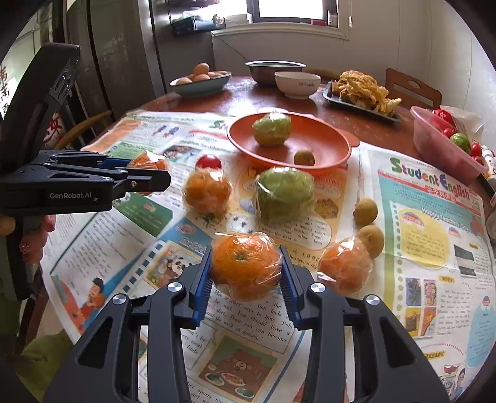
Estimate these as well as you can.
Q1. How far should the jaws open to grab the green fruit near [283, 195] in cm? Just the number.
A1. 4.7

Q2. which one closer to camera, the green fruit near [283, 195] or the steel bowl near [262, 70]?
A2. green fruit

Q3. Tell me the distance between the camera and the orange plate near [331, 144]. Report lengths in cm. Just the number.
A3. 21.8

